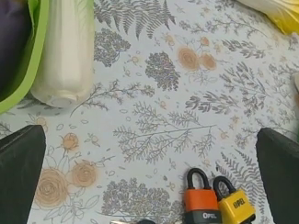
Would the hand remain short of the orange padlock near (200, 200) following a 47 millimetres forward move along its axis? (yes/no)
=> Yes
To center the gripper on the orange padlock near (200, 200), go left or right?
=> Right
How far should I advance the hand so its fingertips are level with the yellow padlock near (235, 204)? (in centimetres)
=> 10 centimetres
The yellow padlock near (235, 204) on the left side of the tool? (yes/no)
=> No
